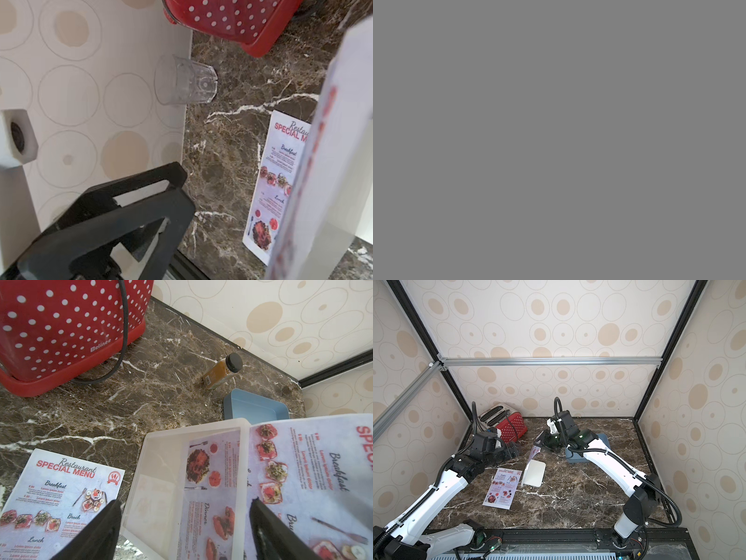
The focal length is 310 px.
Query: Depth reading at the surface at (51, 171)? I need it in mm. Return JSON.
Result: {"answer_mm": 612}
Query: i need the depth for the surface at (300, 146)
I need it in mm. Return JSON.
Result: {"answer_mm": 400}
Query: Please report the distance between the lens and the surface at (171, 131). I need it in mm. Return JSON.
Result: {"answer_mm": 725}
